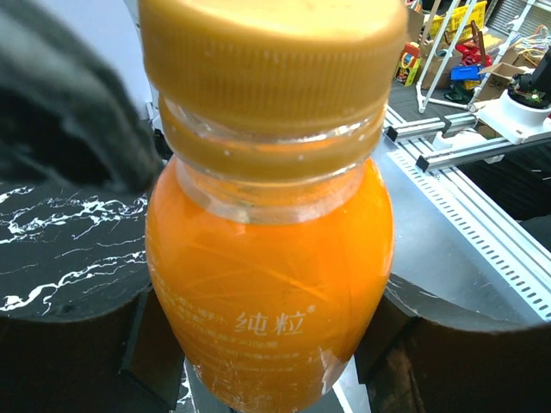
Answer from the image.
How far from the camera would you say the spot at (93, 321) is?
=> 2.5 in
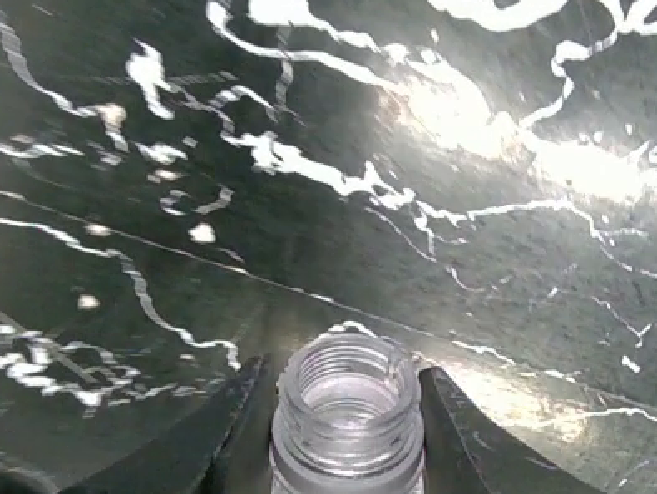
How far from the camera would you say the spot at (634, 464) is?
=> 9.7 in
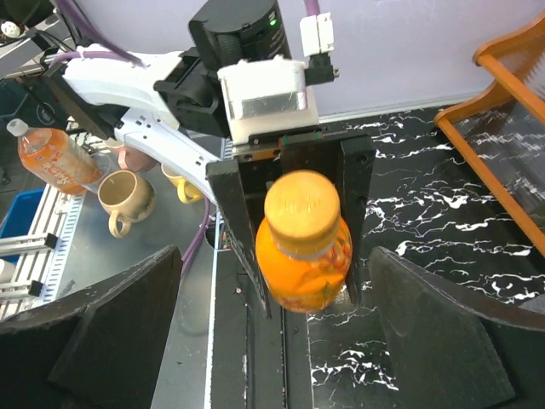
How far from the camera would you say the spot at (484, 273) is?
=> 21.2 in
